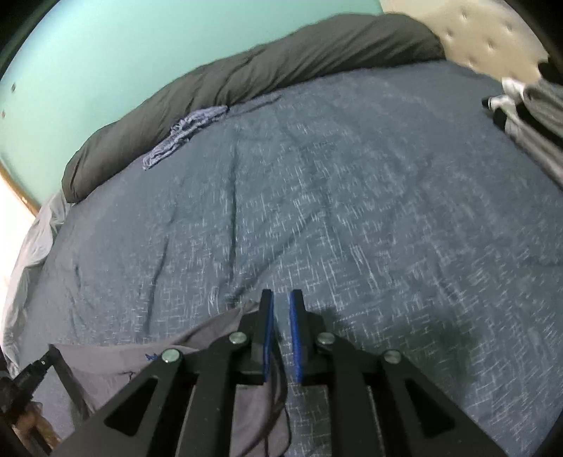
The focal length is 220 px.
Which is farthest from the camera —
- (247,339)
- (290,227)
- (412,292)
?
(290,227)

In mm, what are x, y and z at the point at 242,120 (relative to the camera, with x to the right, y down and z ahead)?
(-100, -321, 498)

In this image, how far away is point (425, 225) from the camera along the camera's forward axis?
175mm

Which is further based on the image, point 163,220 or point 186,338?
point 163,220

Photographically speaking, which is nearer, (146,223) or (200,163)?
(146,223)

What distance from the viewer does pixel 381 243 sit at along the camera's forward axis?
182mm

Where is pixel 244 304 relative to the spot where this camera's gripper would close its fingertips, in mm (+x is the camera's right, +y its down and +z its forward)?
(-33, 18, 56)

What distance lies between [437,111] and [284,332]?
451mm

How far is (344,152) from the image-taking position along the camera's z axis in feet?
0.901

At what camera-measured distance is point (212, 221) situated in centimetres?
27.0

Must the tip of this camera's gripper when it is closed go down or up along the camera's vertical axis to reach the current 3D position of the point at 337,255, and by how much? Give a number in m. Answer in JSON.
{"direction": "up", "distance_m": 0.026}

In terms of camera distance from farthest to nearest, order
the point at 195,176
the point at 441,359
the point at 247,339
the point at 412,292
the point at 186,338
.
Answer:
the point at 195,176, the point at 186,338, the point at 412,292, the point at 441,359, the point at 247,339

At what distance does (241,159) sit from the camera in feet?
1.152

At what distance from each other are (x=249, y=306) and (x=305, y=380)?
120 millimetres

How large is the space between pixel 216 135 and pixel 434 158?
47.9 centimetres

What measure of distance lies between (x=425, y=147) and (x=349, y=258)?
0.209m

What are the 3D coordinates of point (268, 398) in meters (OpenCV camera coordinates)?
(-0.010, 0.115, 0.131)

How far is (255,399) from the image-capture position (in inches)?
5.27

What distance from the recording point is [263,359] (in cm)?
7.3

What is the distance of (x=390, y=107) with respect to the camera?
1.071 ft

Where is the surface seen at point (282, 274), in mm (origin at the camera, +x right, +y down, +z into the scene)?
(1, 28, 195)

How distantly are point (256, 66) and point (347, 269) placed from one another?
706 mm

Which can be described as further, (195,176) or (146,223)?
(195,176)

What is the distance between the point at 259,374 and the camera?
67mm

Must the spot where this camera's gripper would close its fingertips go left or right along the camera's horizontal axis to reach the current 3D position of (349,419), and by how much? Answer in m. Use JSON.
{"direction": "right", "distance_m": 0.017}

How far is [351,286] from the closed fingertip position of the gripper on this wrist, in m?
0.069

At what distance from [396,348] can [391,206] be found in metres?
0.137
